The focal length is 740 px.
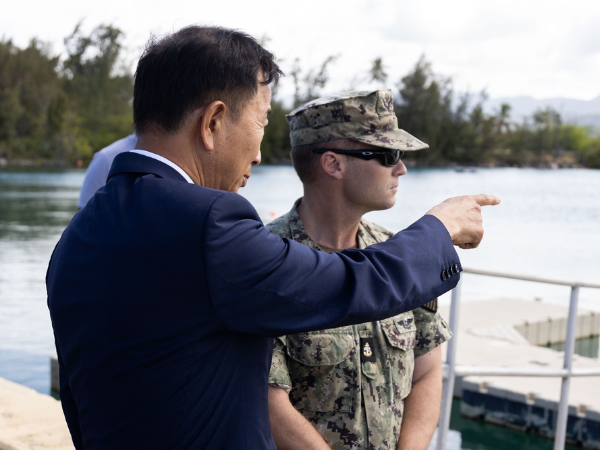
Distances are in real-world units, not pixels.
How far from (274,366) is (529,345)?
8940 millimetres

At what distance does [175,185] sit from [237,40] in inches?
11.3

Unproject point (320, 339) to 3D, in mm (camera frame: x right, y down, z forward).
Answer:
(51, 288, 1856)

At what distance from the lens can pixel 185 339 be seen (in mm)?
1094

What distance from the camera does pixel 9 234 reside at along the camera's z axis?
89.6 feet

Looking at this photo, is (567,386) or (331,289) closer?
(331,289)

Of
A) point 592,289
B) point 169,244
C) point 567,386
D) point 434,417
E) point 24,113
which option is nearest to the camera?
point 169,244

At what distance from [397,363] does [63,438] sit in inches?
61.7

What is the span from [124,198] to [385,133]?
1.05m

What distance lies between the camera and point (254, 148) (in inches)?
49.9

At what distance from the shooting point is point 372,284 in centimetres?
115

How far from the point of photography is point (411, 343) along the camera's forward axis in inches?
78.3

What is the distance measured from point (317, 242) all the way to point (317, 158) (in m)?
0.24

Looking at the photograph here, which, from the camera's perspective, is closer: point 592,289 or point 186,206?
point 186,206

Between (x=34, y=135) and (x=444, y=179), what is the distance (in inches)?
1651

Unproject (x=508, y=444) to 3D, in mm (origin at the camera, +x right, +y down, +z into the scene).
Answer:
(2157, 2276, 7572)

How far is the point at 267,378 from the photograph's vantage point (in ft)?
4.03

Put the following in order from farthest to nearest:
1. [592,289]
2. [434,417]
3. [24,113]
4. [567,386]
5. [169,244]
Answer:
[24,113]
[592,289]
[567,386]
[434,417]
[169,244]

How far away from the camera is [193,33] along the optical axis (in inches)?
48.4

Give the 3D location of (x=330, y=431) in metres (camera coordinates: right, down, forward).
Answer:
(0.08, 0.53, 1.88)

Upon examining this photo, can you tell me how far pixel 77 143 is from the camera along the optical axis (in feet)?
250

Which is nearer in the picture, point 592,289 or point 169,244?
point 169,244

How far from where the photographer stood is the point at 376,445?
1.89m
